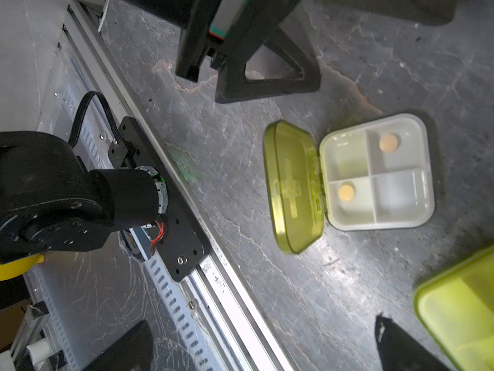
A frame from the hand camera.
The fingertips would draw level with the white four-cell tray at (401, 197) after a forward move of 8.3 cm.
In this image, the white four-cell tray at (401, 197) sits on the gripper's right.
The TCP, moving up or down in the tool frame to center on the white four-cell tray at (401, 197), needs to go 1.8 cm up.
